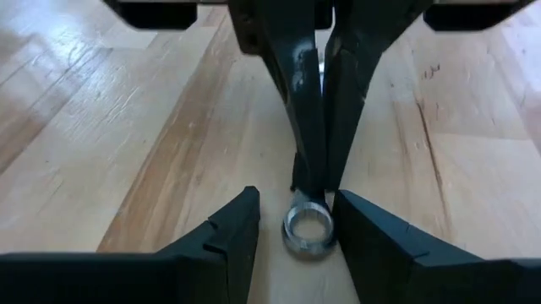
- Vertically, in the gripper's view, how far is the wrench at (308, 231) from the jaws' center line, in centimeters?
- Down by 1.0 cm
